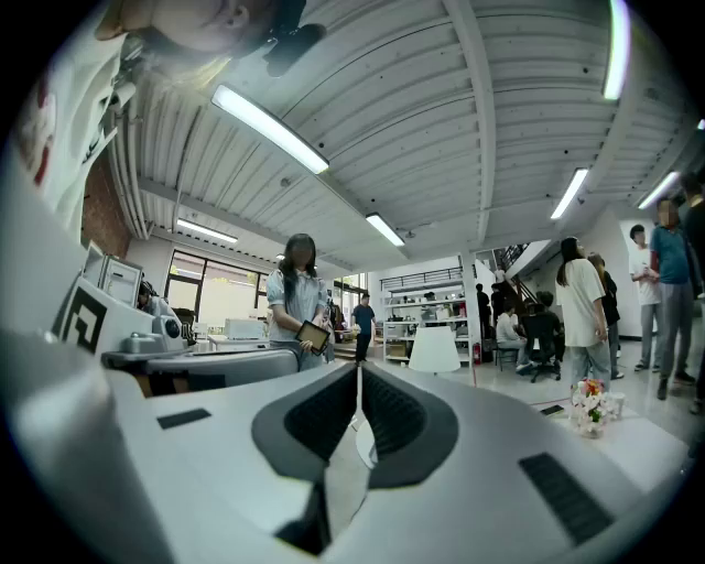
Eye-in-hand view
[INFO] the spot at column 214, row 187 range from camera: 1.97 metres
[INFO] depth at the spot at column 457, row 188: 2.15 metres
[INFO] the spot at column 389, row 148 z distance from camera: 1.63 metres
